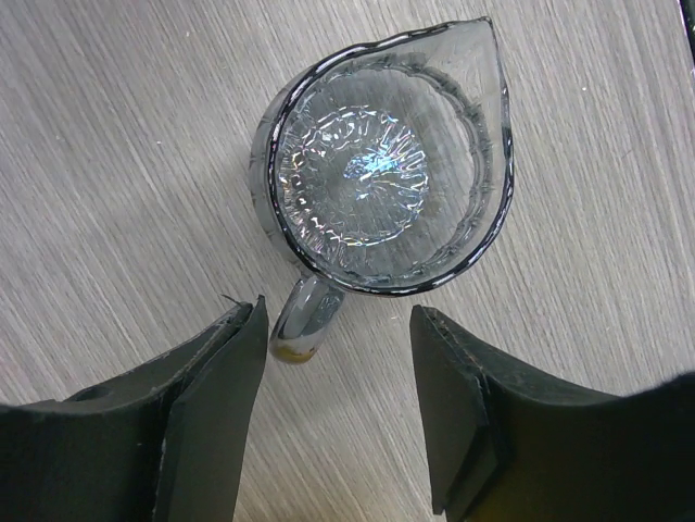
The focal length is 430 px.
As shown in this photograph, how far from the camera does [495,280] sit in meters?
0.235

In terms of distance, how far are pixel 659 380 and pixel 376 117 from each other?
0.748 ft

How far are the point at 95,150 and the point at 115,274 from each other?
0.063 metres

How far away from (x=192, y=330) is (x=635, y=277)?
250 mm

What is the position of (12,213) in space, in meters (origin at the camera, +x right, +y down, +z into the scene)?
(-0.170, -0.025, 0.214)

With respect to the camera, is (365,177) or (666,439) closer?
(666,439)

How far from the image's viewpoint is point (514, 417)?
0.212 feet

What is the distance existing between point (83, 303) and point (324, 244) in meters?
0.133

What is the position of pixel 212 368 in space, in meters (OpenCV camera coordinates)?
(-0.029, 0.022, 0.091)

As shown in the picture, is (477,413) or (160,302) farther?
(160,302)

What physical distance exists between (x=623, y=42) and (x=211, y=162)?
0.717 ft

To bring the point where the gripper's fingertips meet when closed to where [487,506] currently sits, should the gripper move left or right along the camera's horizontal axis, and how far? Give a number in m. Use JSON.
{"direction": "right", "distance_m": 0.029}

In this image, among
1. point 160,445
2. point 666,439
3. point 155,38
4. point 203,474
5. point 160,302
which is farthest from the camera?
point 160,302

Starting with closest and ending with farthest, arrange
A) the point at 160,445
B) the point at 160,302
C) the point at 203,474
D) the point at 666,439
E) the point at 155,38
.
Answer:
the point at 666,439, the point at 160,445, the point at 203,474, the point at 155,38, the point at 160,302

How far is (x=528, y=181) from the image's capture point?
22.6 cm

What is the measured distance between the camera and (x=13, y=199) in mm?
212

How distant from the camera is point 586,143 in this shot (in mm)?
224

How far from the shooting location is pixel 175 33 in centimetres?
20.2

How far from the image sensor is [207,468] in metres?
0.089

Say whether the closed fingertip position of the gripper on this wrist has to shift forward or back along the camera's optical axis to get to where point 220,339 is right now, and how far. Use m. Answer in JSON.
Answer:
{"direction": "back", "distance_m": 0.042}

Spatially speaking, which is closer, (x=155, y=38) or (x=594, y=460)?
(x=594, y=460)

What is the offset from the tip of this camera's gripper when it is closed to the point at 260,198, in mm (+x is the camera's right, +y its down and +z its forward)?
(-42, -51, 68)

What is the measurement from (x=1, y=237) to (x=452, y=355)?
236 millimetres

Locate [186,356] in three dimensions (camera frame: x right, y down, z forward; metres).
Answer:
(-0.037, 0.021, 0.096)

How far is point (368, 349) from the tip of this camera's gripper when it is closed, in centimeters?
9.6

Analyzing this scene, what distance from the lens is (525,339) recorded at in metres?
0.243

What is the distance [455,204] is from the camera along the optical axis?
221mm
